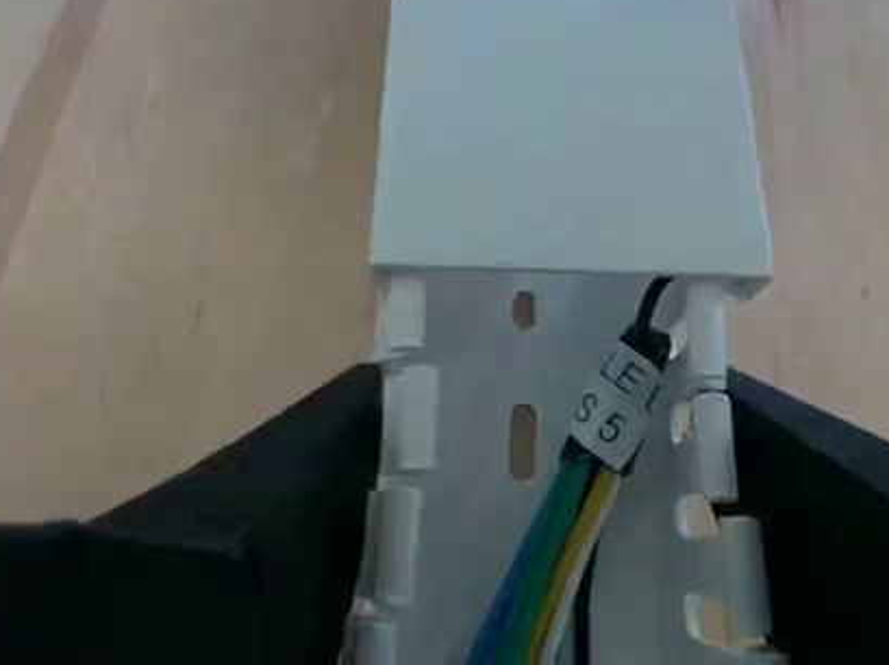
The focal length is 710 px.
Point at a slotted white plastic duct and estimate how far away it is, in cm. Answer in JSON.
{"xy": [570, 168], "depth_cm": 9.2}
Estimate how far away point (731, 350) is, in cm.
13.8
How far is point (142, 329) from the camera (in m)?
0.134
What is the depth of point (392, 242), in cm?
8.7
